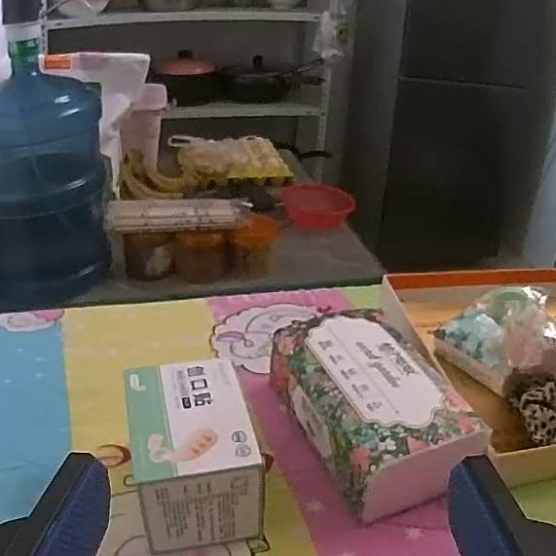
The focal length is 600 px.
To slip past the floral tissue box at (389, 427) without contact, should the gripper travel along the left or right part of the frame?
left
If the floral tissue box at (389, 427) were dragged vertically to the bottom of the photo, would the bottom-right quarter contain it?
yes
